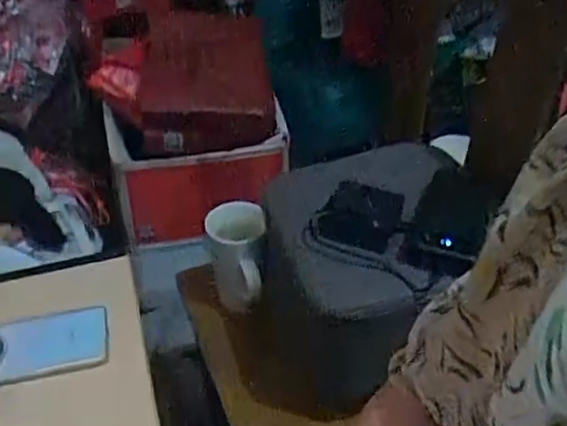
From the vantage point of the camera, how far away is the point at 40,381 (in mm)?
639

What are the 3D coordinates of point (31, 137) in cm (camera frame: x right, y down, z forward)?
(-52.8, -15.7, 136.5)

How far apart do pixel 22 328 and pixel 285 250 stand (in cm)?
34.8

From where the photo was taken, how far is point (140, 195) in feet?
4.285

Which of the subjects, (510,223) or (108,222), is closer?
(510,223)

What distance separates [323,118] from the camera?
1531 mm

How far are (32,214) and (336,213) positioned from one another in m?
0.544

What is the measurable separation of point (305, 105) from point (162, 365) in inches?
24.49

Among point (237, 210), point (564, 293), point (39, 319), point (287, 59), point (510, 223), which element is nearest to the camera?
point (564, 293)

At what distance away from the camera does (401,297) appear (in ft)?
2.265

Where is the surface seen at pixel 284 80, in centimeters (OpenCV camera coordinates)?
(0.2, -26.3, 130.6)

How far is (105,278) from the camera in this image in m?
0.722

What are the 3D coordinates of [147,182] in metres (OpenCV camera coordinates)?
(-0.270, -0.060, 1.300)

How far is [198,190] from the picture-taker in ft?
4.457

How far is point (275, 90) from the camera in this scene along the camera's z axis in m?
1.330

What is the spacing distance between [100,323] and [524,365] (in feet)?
1.561

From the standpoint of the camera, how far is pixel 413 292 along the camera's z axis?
27.16 inches

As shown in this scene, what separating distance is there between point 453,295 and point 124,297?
1.245ft

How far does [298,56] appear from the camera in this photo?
1.249 m

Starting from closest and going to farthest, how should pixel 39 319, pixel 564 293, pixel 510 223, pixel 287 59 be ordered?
pixel 564 293, pixel 510 223, pixel 39 319, pixel 287 59

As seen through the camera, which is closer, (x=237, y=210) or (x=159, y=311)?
(x=237, y=210)

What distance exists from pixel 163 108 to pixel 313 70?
0.315 meters

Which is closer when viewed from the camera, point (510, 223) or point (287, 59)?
point (510, 223)
